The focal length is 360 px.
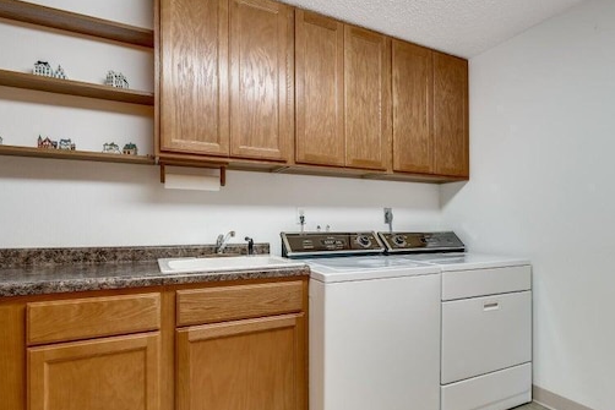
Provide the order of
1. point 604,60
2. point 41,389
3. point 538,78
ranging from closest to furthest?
point 41,389 < point 604,60 < point 538,78

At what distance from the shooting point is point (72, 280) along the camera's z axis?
1.35 m

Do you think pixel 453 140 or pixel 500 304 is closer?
pixel 500 304

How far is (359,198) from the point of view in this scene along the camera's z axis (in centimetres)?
260

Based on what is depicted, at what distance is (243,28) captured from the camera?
1927 millimetres

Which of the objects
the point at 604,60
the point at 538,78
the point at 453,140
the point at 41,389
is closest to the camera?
the point at 41,389

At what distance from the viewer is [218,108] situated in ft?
6.12

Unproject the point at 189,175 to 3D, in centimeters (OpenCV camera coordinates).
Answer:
(-66, -17, 206)

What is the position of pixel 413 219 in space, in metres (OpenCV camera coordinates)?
(0.85, 0.12, 2.79)

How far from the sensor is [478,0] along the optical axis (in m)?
1.95

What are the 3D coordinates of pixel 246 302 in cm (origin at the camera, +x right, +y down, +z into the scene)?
(-26, 43, 160)

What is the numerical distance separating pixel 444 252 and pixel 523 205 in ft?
2.05

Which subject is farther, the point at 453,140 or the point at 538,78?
the point at 453,140

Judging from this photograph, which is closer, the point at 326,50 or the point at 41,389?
the point at 41,389

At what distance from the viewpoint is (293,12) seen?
2.05m

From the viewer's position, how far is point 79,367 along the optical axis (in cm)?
136

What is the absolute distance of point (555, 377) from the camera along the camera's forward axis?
6.59ft

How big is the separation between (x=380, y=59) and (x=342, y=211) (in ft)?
3.40

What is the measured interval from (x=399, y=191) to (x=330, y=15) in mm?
1330

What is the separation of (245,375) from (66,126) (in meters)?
1.52

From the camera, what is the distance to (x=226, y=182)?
2194mm

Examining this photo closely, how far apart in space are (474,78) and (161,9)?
2.14 m

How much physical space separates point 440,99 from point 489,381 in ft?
6.08
